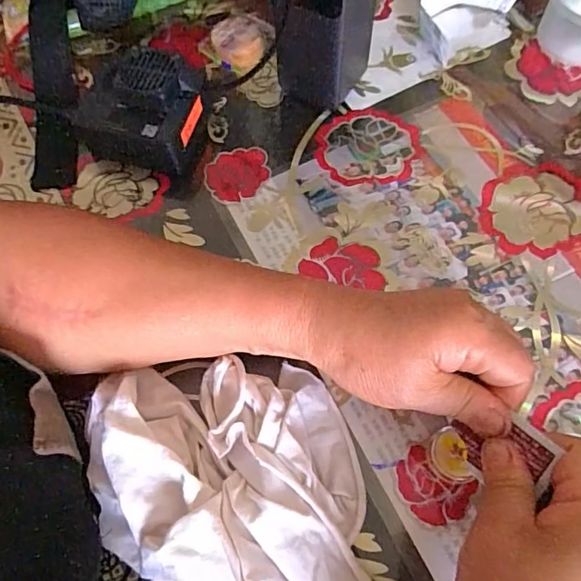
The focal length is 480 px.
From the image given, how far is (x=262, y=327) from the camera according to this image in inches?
9.42

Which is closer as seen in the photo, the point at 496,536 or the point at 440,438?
the point at 496,536

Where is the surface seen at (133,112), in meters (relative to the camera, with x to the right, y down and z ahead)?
(-0.118, -0.132, 0.372)

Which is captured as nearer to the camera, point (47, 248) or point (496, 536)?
point (496, 536)

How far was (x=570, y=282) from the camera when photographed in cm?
30.8

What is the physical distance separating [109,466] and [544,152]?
0.352 metres

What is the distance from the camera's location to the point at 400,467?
0.856 feet

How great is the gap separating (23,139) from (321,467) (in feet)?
1.089

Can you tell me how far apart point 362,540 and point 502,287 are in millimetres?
180

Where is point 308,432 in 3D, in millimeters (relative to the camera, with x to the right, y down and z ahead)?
(10, 83, 269)

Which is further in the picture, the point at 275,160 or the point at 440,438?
the point at 275,160

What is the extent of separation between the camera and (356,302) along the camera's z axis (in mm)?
233

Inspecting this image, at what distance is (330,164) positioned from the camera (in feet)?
1.172

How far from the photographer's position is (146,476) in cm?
23.1

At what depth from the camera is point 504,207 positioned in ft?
1.101

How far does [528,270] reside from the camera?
31.4 centimetres

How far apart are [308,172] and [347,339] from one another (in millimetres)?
173

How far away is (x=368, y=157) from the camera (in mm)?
357

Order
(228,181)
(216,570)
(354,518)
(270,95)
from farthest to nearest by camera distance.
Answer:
(270,95) > (228,181) > (354,518) > (216,570)

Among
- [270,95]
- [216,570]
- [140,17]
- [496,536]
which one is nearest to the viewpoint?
[496,536]

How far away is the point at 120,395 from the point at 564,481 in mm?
209

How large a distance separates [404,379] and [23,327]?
191mm

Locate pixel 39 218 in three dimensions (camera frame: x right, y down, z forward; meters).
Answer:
(-0.133, -0.037, 0.254)
